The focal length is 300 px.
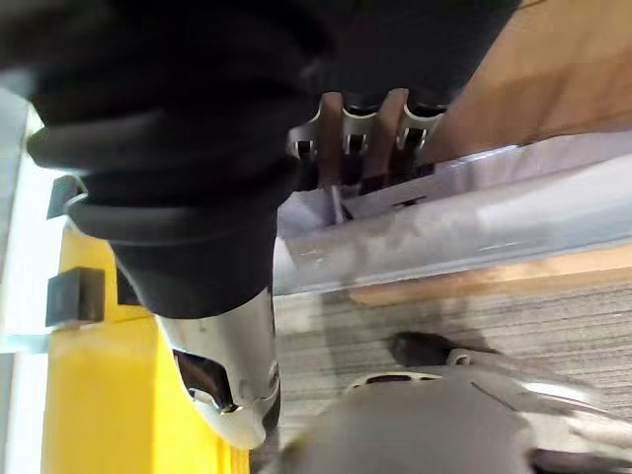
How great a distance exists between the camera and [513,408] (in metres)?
0.147

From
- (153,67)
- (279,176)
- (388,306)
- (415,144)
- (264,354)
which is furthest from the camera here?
(388,306)

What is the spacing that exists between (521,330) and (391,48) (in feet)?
1.944

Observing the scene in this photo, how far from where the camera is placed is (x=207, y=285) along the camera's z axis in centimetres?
7.6

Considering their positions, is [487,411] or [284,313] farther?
[284,313]

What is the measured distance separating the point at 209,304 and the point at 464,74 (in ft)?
0.284

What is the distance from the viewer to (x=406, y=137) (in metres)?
0.129

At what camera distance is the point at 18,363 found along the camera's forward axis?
0.837 m

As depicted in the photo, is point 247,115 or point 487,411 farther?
point 487,411

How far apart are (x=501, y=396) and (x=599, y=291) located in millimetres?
506

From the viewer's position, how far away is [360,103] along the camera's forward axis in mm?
110

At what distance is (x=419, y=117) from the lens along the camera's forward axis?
0.118 meters

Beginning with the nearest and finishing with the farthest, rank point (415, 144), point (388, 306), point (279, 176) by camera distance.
1. point (279, 176)
2. point (415, 144)
3. point (388, 306)

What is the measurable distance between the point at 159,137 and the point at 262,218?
0.026 meters

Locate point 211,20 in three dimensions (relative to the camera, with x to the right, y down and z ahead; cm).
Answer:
(-1.4, -3.3, 4.4)

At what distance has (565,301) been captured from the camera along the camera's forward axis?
503 mm

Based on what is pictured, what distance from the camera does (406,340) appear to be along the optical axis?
563mm

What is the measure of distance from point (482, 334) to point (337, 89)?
0.575 metres

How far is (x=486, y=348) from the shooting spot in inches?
20.50

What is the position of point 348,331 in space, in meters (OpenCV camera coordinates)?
(0.076, 0.166, 0.599)

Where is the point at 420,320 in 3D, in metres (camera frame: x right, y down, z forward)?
(0.205, 0.134, 0.559)

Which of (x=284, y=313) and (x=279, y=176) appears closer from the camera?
(x=279, y=176)

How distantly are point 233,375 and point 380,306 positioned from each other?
0.530 meters
